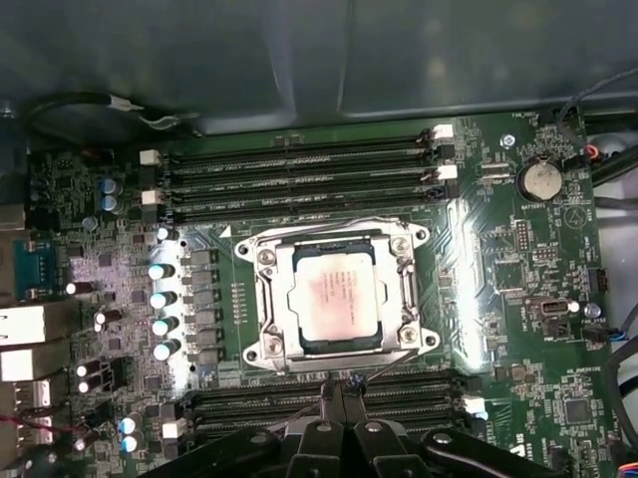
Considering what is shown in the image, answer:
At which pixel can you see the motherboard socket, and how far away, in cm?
(261, 300), 21.0 cm

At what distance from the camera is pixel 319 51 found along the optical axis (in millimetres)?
144

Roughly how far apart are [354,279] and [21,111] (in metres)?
0.166

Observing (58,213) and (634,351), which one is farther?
(58,213)

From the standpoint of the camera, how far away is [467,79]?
0.177 m

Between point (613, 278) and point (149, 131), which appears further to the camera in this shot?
point (613, 278)

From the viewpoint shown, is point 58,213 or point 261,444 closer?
point 261,444

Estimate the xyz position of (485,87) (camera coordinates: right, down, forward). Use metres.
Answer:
(0.081, -0.075, 0.188)

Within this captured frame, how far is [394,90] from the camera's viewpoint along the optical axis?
183mm

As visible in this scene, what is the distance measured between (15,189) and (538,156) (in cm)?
27.6

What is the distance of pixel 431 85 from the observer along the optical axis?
18.1cm

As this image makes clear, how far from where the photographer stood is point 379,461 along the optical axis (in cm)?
8.8

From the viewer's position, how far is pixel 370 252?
0.209 m

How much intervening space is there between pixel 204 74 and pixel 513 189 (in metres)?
0.168

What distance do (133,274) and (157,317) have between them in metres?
0.027

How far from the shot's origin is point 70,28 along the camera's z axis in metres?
0.120

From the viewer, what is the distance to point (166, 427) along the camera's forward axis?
193 millimetres

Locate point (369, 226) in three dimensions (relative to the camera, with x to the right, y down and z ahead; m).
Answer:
(0.028, -0.010, 0.212)
